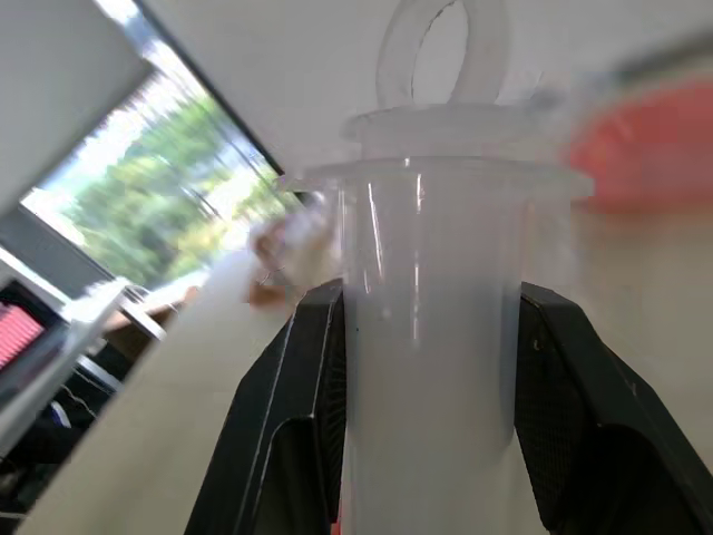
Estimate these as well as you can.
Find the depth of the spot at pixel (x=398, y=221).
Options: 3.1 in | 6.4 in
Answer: 3.1 in
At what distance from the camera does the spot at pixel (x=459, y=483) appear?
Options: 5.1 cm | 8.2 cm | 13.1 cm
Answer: 8.2 cm
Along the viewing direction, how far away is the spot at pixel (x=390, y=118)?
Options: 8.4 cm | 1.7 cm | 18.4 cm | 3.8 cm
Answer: 8.4 cm
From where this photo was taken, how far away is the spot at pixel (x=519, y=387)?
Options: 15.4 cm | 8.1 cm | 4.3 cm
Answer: 8.1 cm
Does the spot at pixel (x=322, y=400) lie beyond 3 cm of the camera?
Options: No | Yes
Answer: Yes
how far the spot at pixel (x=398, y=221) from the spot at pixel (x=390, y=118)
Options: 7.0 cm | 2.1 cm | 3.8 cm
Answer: 2.1 cm
